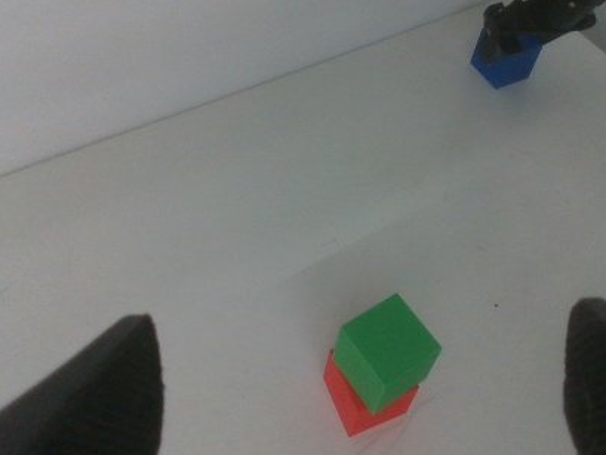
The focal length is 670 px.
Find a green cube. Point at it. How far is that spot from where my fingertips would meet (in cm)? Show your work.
Where the fingertips would meet: pixel (375, 352), depth ≈ 11.9 cm
Green cube: pixel (387, 349), depth ≈ 43.6 cm
Ahead = object depth - fingertip depth = 43.6 - 11.9 = 31.7 cm
Right of the fingertips ≈ 1.8 cm
Down from the fingertips ≈ 7.4 cm
Total distance = √(ahead² + right² + down²) = √(31.7² + 1.8² + 7.4²) = 32.6 cm
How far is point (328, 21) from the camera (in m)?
0.726
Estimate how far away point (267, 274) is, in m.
0.607
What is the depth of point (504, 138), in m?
0.743
